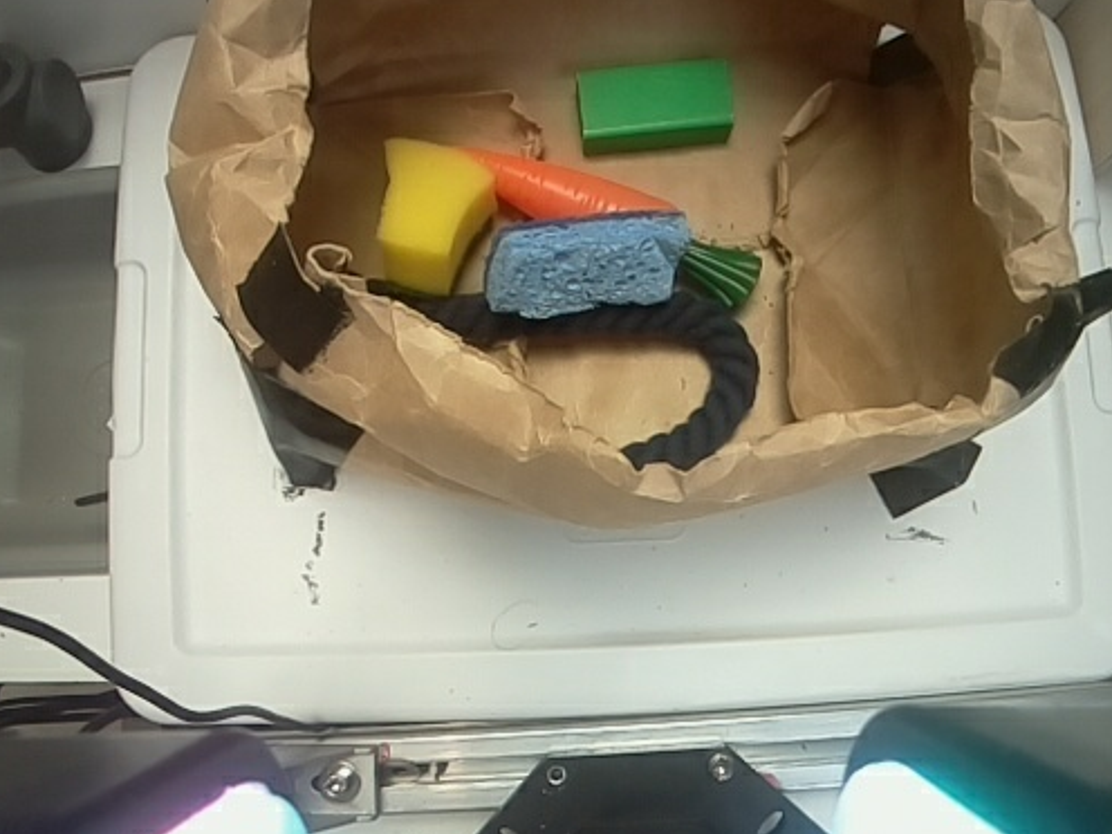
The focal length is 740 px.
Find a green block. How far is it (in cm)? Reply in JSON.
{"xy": [637, 108], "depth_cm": 29.3}
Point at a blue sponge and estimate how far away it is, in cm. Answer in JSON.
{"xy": [559, 265], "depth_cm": 25.4}
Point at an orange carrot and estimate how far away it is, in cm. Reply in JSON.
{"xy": [543, 191], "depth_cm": 28.1}
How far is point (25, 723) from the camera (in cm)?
31.4
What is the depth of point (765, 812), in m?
0.267
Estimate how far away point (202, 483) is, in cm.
29.9
